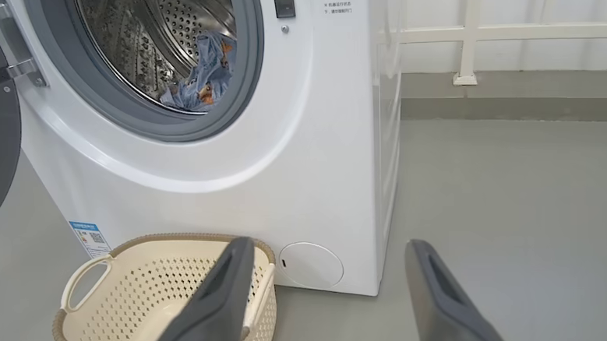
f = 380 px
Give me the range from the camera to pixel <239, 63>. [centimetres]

45.6 cm

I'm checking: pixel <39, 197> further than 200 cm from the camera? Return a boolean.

false

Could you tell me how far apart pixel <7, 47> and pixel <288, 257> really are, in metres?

0.476 m

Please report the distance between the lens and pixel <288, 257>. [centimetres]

58.9 cm

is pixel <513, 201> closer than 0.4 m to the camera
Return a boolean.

false

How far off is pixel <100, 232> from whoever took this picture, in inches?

27.0 in

